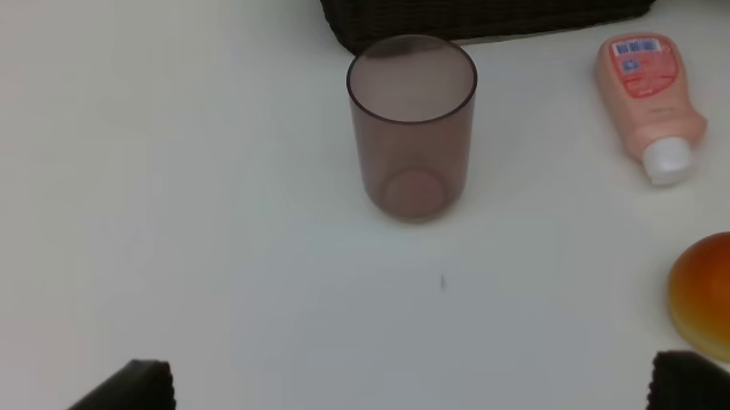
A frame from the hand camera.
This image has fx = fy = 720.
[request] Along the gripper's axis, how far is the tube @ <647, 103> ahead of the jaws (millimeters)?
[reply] approx. 328 millimeters
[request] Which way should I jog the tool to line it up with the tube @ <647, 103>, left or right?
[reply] right
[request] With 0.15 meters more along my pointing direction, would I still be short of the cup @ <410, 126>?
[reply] yes
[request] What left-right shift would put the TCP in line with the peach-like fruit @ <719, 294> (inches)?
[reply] 6.1 inches to the right
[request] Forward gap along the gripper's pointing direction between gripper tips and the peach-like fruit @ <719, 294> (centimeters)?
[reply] approx. 20.2 centimeters
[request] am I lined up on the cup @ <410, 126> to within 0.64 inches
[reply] no
